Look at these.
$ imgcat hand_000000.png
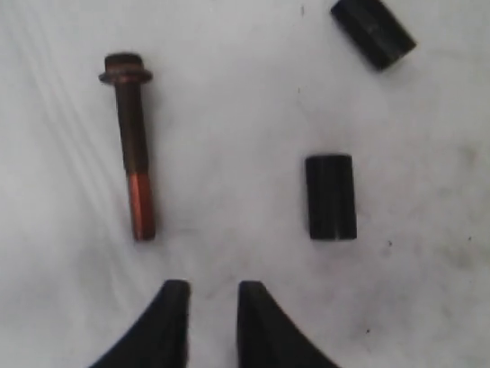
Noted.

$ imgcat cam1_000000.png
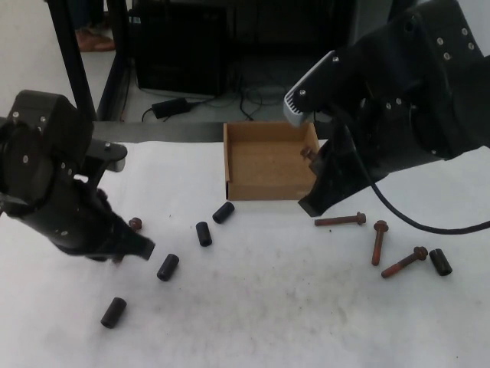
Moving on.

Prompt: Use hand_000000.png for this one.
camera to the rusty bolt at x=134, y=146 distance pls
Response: About 0.169 m

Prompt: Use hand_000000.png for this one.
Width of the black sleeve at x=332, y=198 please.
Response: About 0.017 m

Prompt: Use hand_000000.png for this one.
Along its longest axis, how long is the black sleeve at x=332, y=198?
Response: About 0.032 m

